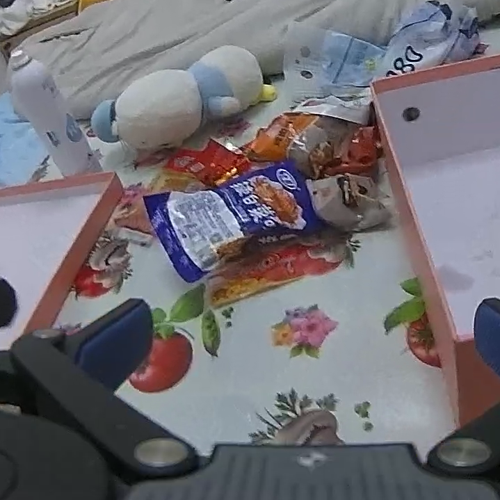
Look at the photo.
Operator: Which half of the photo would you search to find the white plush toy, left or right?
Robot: left
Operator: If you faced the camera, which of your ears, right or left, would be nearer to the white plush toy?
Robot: right
